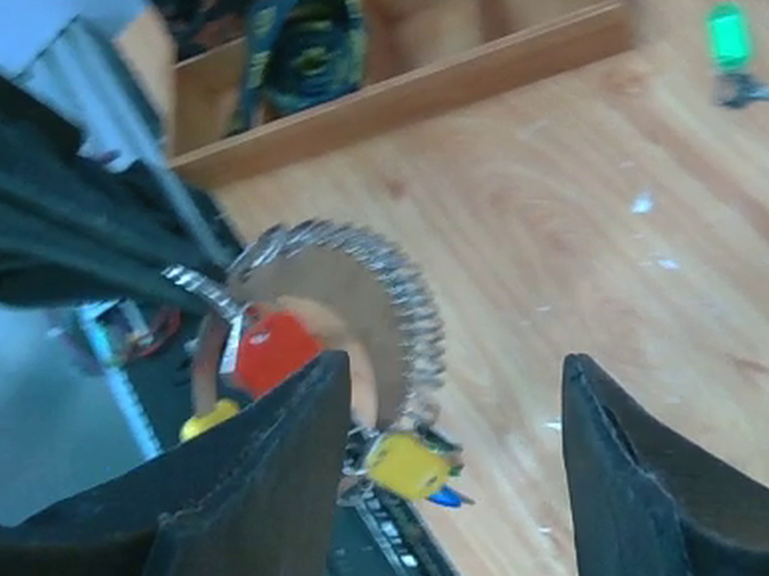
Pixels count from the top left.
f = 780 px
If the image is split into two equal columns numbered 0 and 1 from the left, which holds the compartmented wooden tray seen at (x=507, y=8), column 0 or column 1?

Column 1.

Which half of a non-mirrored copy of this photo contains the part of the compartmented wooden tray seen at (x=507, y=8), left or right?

Right.

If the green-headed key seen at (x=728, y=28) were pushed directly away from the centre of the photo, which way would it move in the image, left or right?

Right.

